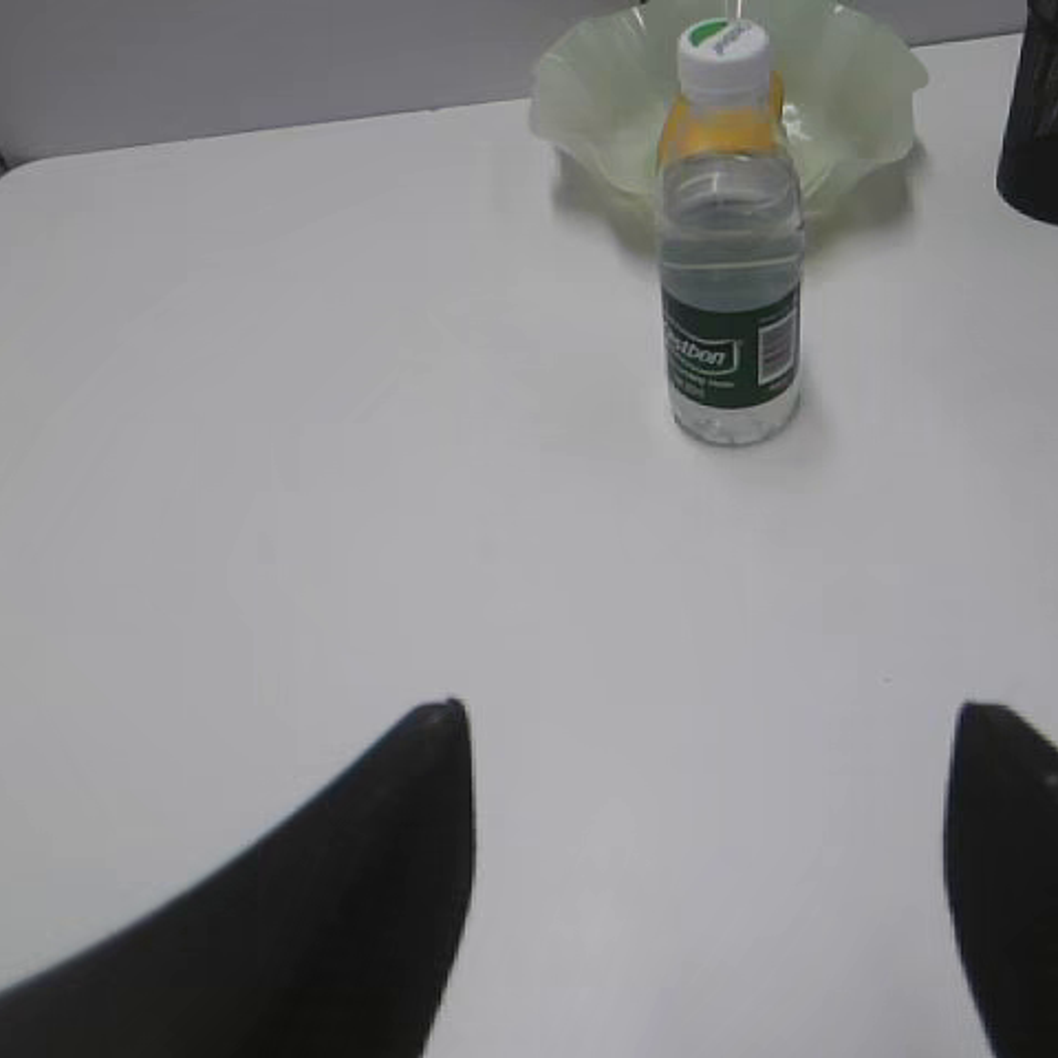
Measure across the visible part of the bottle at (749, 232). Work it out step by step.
Actual size ~ 5.5 cm
Endpoints: (660, 232), (803, 232)
Apparent size = 803 - 660 = 143 px
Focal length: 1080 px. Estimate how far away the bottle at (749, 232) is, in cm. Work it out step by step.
Depth = focal length * actual size / apparent size = 1080 * 5.5 / 143 = 41.5 cm
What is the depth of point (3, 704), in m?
0.408
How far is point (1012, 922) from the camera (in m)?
0.099
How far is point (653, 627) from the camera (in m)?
0.419
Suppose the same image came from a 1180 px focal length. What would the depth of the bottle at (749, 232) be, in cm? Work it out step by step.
Depth = focal length * actual size / apparent size = 1180 * 5.5 / 143 = 45.4 cm
